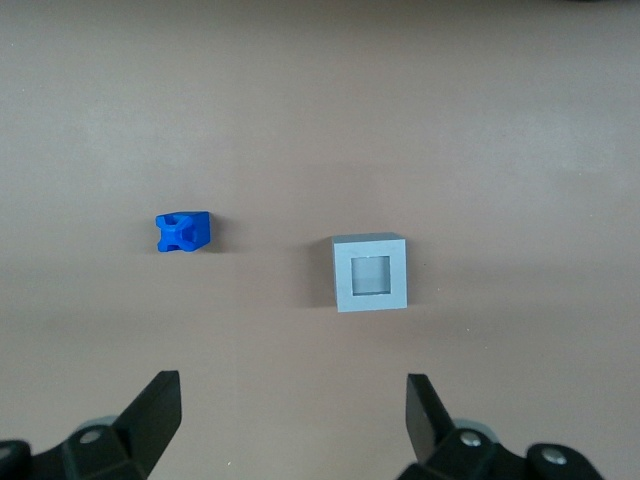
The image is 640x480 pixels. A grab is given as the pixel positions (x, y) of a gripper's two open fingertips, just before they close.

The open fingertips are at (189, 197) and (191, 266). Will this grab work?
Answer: Yes

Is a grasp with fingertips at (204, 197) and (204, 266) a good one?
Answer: No

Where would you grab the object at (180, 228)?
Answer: [[173, 206], [187, 256]]

